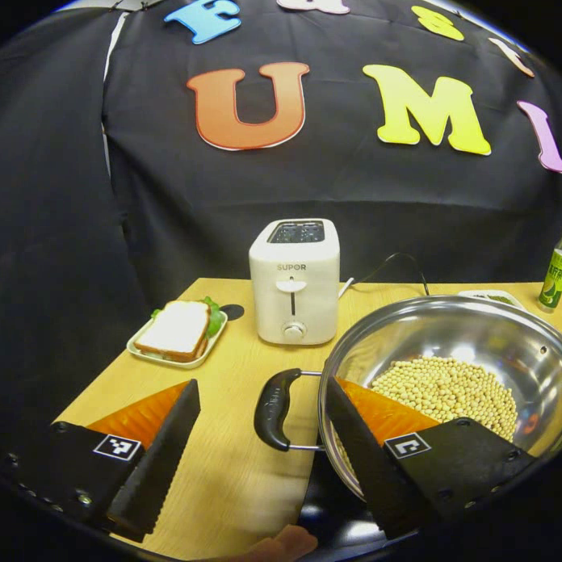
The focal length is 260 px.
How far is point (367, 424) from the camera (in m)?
0.096
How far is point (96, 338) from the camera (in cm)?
57.4
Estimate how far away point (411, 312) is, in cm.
25.5
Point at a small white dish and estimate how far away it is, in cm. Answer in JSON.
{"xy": [142, 354], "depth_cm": 32.4}
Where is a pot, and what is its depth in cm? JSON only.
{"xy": [476, 330], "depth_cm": 24.0}
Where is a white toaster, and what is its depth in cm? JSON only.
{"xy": [296, 252], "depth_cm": 30.0}
